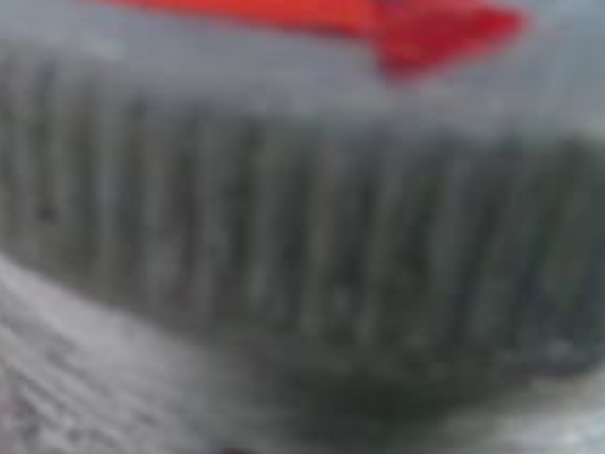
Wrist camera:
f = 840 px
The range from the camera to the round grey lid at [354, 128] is 4.7 centimetres.
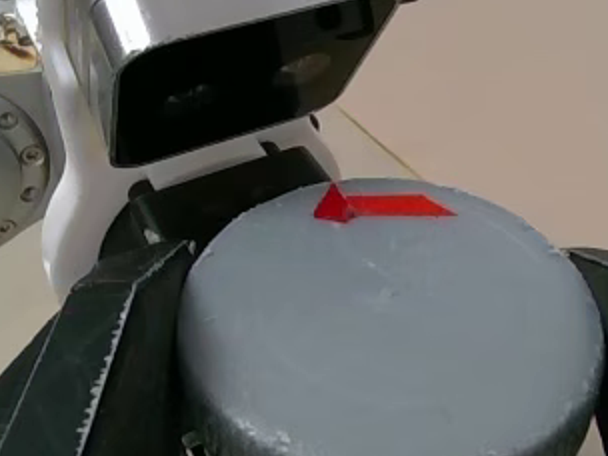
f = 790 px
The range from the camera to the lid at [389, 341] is 8.5 centimetres.
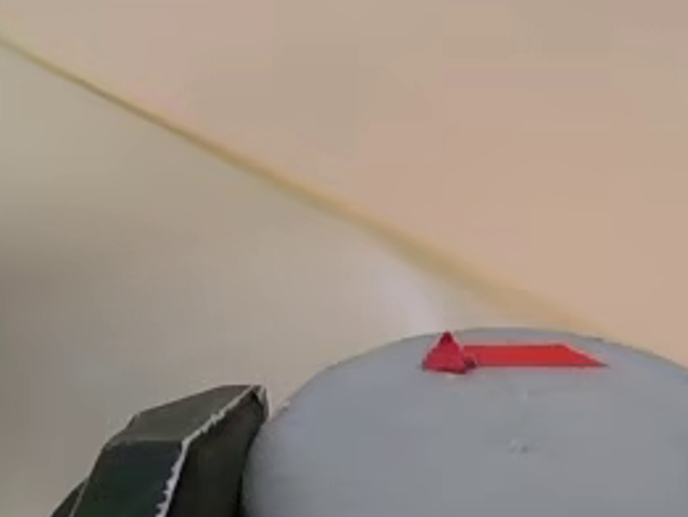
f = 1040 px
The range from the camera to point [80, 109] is 44.8 centimetres.
